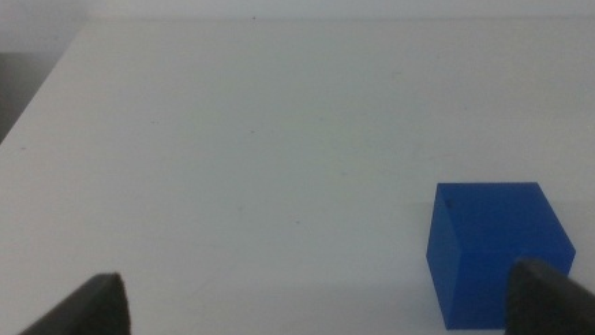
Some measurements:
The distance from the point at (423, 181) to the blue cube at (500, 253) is 131 mm.
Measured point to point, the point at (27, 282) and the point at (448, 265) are 213 mm apart.
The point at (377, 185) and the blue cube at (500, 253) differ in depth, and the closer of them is the blue cube at (500, 253).
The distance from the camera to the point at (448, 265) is 289 mm.
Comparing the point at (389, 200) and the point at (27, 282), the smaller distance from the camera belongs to the point at (27, 282).
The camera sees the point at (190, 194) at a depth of 384 mm.
